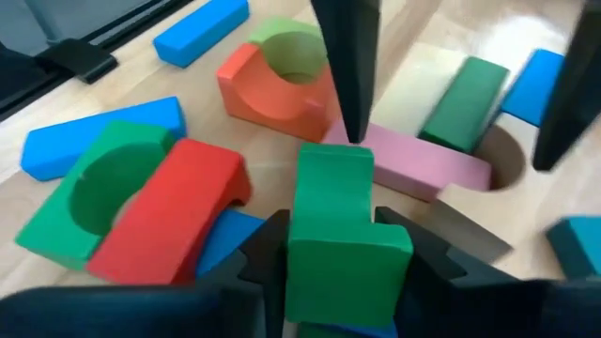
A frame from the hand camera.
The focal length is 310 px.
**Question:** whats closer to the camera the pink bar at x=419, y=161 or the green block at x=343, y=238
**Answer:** Should be the green block.

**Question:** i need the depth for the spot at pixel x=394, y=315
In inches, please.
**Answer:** I'd say 3in.

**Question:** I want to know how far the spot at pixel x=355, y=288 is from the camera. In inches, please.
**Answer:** 3in or so.

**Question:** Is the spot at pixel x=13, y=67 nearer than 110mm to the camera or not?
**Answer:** no

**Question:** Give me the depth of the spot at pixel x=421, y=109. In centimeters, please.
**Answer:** Its depth is about 18cm.

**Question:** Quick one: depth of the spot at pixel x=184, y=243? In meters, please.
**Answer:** Close to 0.10m.

